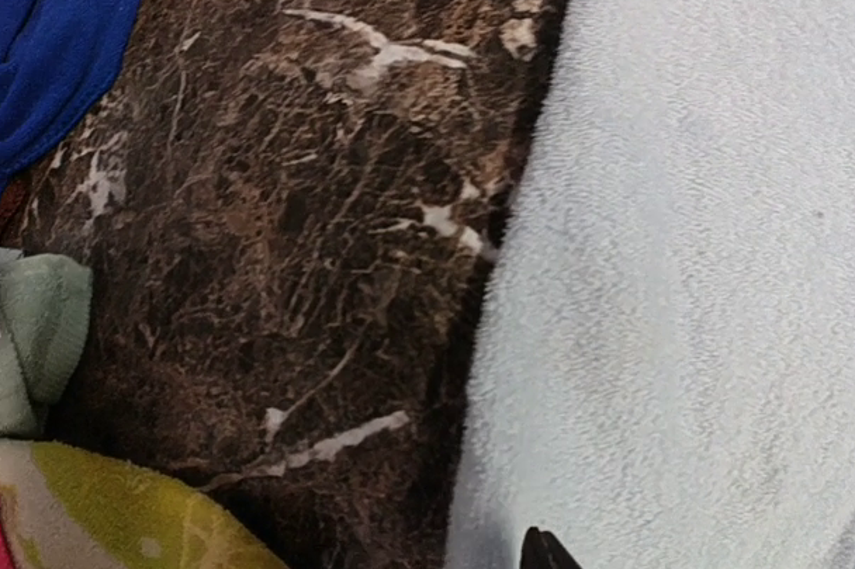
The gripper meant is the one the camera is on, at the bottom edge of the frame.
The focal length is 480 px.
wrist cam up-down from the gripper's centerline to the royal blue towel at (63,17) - 14 cm up
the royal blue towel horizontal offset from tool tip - 15 cm left
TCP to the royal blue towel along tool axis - 10 cm
